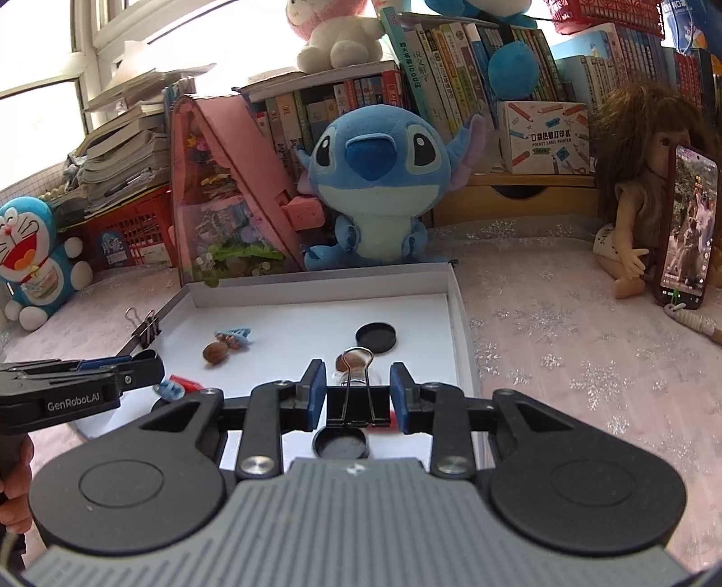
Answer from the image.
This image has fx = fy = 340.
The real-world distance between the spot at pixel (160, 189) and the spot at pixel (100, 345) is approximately 24.7 centimetres.
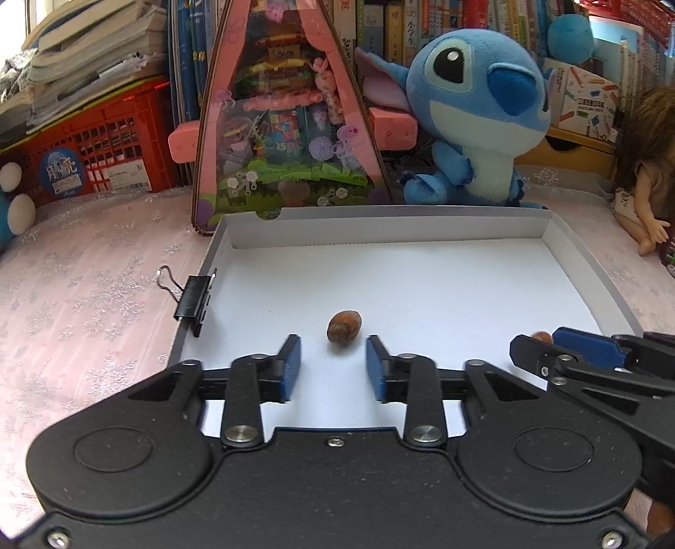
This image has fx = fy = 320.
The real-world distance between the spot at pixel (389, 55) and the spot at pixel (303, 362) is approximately 34.3 centimetres.
